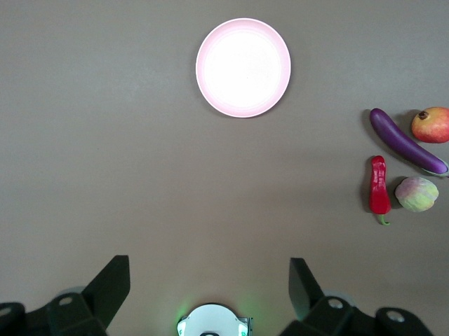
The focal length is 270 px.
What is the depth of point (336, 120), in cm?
61.2
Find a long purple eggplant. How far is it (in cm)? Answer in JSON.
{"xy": [389, 132], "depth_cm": 58.2}
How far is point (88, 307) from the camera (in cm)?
10.3
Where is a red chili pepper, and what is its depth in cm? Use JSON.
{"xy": [379, 199], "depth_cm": 61.7}
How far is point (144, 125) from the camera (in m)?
0.625
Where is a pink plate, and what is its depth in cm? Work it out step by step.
Location: (243, 68)
Endpoints: (243, 18), (243, 117)
Span in pixels = 117 − 18 = 99 px
True span ≈ 19.8 cm
Depth = focal length × true span / span in pixels = 270 × 19.8 / 99 = 54.0 cm
